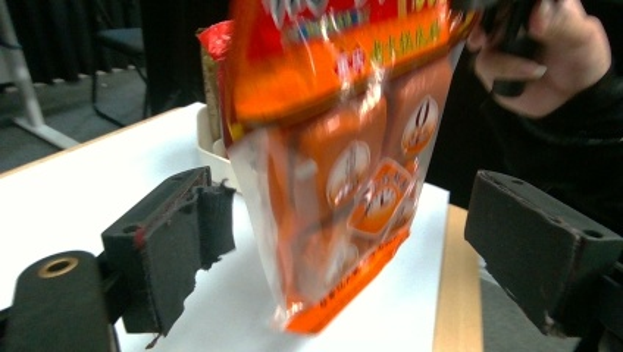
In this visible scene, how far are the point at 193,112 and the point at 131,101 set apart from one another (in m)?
1.657

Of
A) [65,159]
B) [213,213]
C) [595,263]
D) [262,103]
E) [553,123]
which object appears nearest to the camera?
[595,263]

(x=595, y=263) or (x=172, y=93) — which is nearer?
(x=595, y=263)

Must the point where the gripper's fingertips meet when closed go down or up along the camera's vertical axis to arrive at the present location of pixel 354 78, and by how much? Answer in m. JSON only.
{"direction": "up", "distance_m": 0.053}

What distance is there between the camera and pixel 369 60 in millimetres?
153

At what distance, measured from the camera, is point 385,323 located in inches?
11.89

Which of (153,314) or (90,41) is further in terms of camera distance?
(90,41)

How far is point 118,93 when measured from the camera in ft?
6.641

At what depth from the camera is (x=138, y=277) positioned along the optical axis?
2.47 inches

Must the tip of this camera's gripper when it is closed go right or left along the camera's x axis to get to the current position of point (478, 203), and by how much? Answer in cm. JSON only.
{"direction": "right", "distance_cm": 3.9}

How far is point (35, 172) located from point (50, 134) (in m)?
1.464

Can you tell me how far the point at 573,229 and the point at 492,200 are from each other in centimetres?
2.2

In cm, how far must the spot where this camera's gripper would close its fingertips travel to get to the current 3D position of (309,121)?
4.1

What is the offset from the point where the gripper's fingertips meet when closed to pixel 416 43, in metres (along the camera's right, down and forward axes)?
(0.047, -0.080, 0.058)

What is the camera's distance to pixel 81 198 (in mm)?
363

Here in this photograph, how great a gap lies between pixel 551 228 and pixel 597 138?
282 millimetres

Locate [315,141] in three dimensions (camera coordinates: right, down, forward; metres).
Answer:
(0.002, -0.016, 0.142)

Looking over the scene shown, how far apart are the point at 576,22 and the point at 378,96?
16.5cm

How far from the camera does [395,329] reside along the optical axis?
0.299 metres

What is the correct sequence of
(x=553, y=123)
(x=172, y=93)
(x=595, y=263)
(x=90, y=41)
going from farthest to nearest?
(x=90, y=41) > (x=172, y=93) > (x=553, y=123) > (x=595, y=263)

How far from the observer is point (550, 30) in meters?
0.213

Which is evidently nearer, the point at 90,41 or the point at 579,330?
the point at 579,330

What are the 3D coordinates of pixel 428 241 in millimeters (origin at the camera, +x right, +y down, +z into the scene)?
(151, 84, 413)

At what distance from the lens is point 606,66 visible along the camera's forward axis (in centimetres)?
23.8

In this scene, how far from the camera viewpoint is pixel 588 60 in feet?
0.757

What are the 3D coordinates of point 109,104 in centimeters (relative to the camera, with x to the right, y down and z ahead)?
(-119.3, -42.3, 186.9)
